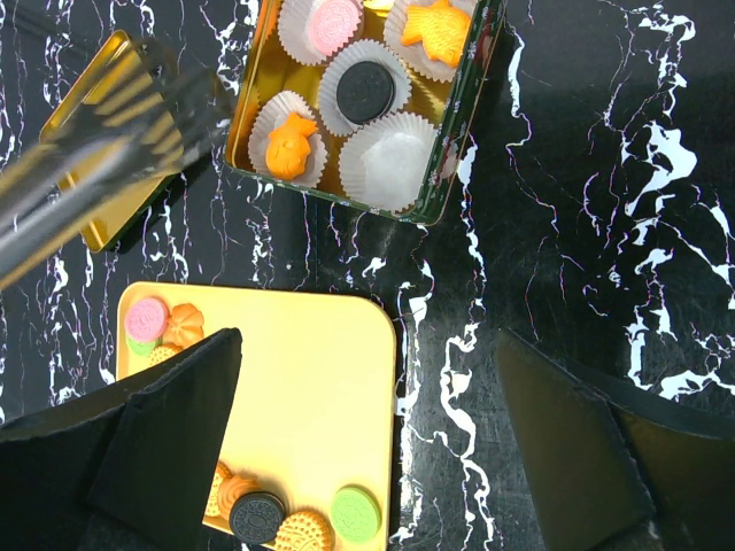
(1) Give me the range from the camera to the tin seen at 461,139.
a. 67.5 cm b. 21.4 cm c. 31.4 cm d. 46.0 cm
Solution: c
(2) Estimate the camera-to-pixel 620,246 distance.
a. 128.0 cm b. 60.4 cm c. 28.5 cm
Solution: c
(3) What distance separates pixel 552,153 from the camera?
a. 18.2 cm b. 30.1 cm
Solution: b
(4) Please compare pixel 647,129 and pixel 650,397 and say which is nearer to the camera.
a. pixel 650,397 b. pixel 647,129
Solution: a
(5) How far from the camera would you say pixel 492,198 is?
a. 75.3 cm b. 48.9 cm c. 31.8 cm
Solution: c
